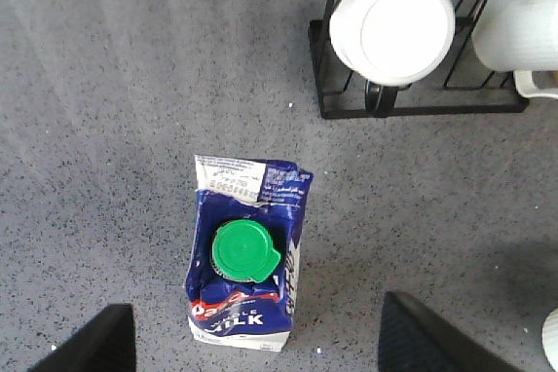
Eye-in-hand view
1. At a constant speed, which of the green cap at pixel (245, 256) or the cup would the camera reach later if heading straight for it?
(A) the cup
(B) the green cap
A
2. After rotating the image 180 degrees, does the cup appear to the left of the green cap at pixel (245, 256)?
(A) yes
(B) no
A
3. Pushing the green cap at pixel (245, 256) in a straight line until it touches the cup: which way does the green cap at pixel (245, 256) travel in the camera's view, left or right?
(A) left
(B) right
B
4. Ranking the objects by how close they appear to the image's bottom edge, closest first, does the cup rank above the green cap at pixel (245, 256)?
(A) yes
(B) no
B
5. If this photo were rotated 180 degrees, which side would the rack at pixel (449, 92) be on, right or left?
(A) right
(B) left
B
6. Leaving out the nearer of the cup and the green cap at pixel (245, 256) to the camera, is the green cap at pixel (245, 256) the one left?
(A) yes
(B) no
B
